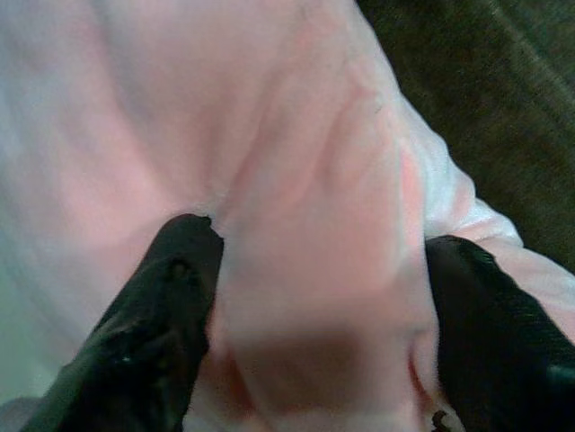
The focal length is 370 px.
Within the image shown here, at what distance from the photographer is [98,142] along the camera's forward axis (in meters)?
0.096

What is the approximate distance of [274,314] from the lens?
8.1cm

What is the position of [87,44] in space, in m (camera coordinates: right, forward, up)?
(-0.050, 0.090, 0.042)

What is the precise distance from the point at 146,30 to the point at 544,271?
0.371ft

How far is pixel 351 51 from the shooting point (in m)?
0.081

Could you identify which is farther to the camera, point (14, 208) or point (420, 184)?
point (14, 208)

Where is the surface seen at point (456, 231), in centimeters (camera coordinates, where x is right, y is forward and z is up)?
(4.5, 9.7, -0.5)

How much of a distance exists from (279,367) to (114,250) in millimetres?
55

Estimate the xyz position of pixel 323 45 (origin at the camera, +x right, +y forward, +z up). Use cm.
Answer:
(0.8, 8.1, 3.7)

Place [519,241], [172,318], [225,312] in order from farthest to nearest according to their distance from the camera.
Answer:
[519,241]
[225,312]
[172,318]

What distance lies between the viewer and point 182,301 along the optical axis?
0.069m

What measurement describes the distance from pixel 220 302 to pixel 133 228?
3.3 cm

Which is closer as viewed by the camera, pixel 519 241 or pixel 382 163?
pixel 382 163

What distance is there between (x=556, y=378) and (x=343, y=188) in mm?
47

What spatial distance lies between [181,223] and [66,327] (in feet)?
0.185

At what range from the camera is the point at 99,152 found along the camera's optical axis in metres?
0.096

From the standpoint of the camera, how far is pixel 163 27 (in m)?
0.081

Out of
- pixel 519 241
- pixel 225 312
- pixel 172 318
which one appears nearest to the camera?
pixel 172 318

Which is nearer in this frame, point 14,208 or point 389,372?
point 389,372

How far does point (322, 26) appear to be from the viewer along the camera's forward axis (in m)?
0.080

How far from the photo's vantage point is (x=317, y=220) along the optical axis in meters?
0.078

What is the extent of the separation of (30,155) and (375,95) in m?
0.093

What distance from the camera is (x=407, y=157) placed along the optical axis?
80 mm
